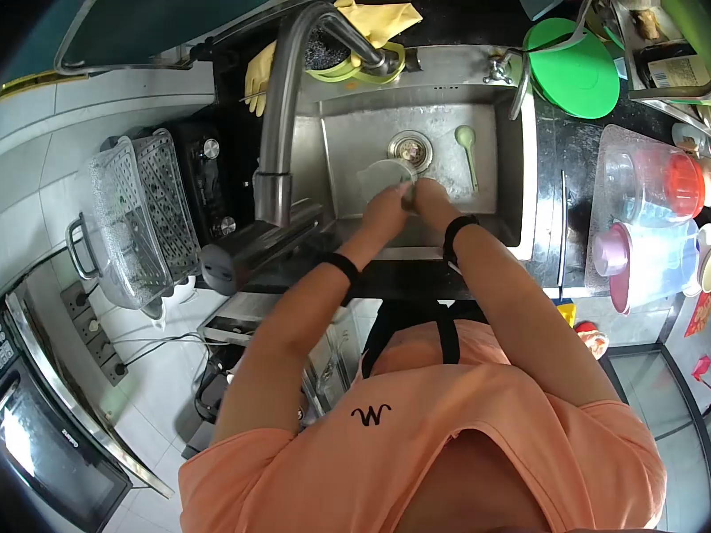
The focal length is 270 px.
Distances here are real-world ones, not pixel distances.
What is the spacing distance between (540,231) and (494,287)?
8.23 inches

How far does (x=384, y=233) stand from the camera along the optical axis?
44.3 centimetres

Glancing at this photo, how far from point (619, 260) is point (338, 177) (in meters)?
0.655

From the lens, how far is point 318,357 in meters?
1.148

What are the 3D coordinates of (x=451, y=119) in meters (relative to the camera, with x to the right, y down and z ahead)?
(0.215, -0.339, 0.532)

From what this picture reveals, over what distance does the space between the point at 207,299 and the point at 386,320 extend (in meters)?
0.740

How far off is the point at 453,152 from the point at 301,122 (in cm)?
35.6

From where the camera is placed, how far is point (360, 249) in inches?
16.70

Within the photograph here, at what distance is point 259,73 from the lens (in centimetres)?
41.4

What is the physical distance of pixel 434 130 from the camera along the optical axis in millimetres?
559

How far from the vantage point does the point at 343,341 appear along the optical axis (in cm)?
137.3

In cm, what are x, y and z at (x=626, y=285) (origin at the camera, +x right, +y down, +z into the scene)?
(44.8, 3.1, 28.2)

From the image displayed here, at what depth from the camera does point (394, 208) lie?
46.2 centimetres

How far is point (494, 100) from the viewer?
1.506 feet

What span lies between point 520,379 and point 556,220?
342mm

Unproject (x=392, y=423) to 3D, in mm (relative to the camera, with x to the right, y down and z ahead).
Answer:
(30, 138, 209)

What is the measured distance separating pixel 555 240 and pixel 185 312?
3.725 feet

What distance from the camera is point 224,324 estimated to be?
3.366 feet
